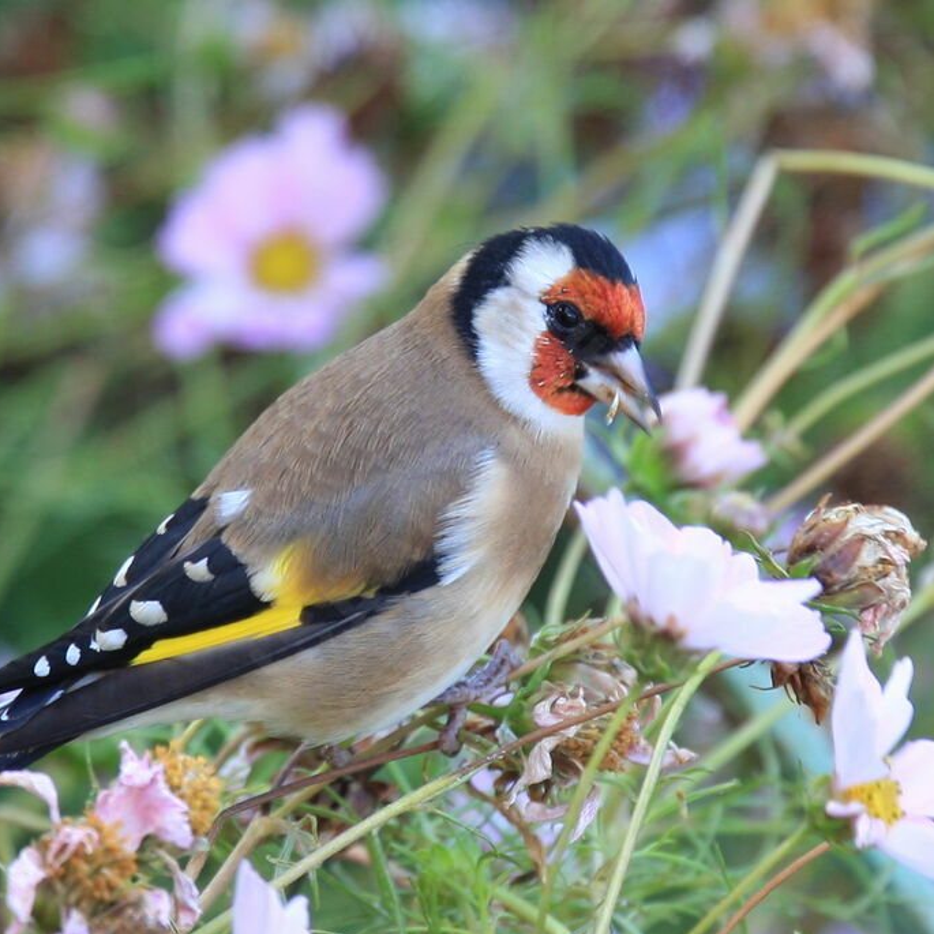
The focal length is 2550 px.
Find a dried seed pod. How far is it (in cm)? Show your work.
Pixel: (859, 562)
Edge pixels: (821, 501), (896, 629)
Size in pixels = √((896 - 821)² + (629 - 501)²) = 148 px
Real size ≈ 1.8 cm
Depth = focal length · real size / size in pixels = 2550 · 1.8 / 148 = 31.0 cm
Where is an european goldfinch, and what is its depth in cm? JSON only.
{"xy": [345, 526], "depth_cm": 36.9}
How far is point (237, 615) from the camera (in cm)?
36.2
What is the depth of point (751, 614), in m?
0.275
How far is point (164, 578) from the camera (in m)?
0.363
